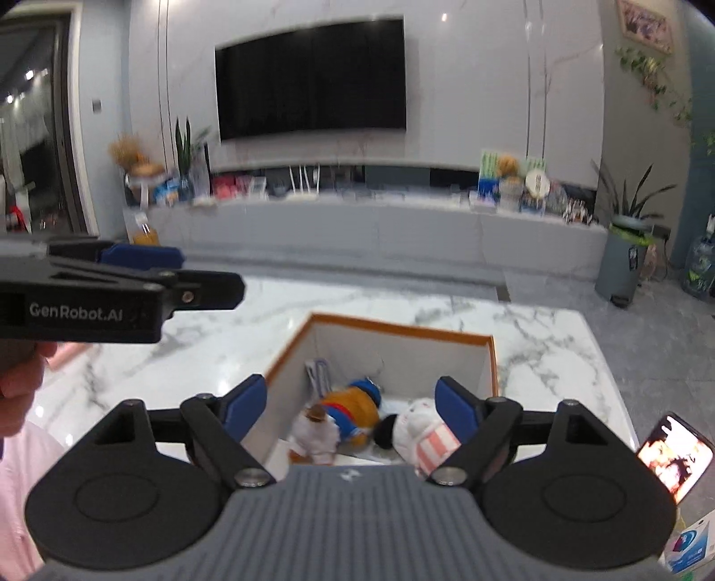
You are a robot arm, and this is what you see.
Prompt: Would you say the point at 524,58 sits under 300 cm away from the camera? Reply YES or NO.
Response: YES.

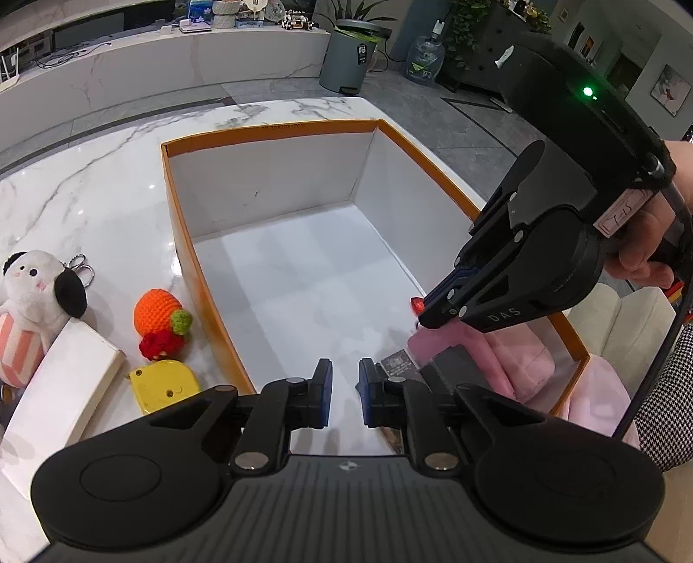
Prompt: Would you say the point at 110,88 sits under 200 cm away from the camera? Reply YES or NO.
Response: YES.

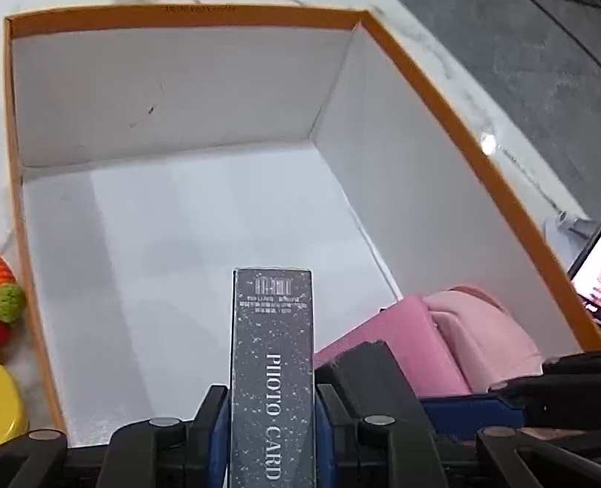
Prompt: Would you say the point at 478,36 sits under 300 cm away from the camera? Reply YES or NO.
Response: YES.

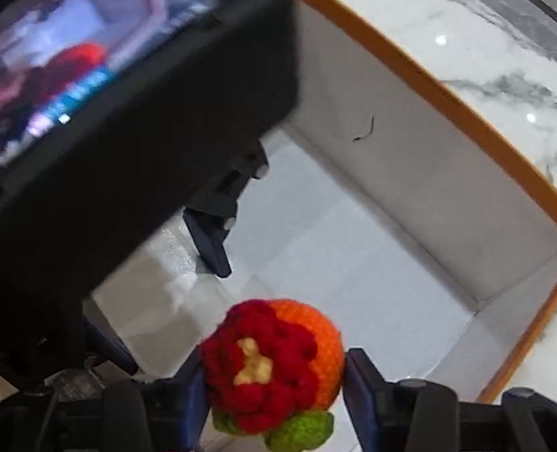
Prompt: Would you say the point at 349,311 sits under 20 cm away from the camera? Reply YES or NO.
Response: NO.

